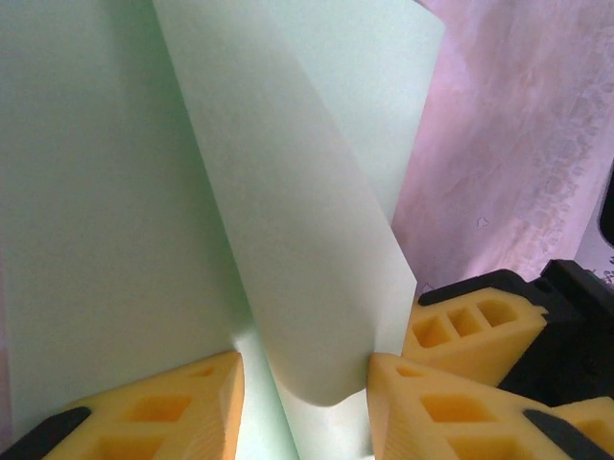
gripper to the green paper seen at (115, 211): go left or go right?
left

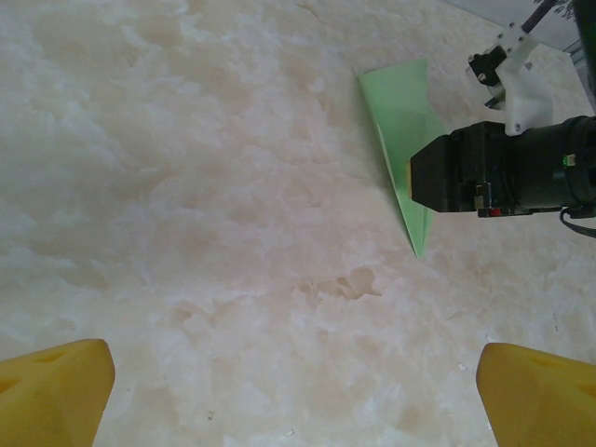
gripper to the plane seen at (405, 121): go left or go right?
right

